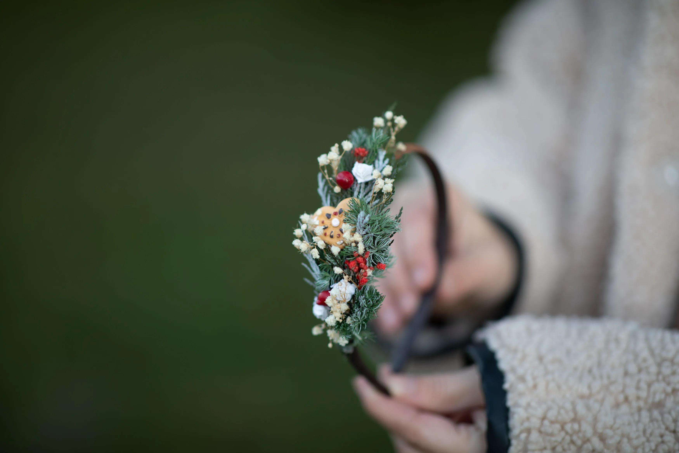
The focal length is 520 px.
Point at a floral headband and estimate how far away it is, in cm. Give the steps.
Pixel: (360, 237)
Opposite edges: (350, 361), (376, 117)
Size in the image = √((376 − 350)² + (361 − 117)²) = 245 px
Physical size ≈ 13.6 cm
Distance = focal length × physical size ÷ size in the image = 520 × 13.6 ÷ 245 = 28.9 cm
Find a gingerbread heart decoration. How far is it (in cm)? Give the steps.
Pixel: (333, 223)
Opposite edges: (331, 244), (339, 202)
Size in the image = √((339 − 331)² + (244 − 202)²) = 43 px
Physical size ≈ 2.3 cm
Distance = focal length × physical size ÷ size in the image = 520 × 2.3 ÷ 43 = 27.8 cm
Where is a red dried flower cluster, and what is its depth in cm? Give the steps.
Pixel: (362, 267)
Opposite edges: (345, 259), (367, 273)
Size in the image = √((367 − 345)² + (273 − 259)²) = 26 px
Physical size ≈ 1.4 cm
Distance = focal length × physical size ÷ size in the image = 520 × 1.4 ÷ 26 = 28.0 cm
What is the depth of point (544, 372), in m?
0.323
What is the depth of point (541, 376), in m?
0.321
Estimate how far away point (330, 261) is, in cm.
28.9
